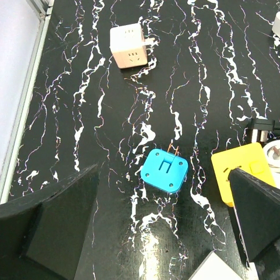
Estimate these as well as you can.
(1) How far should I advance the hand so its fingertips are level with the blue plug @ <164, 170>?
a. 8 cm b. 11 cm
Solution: b.
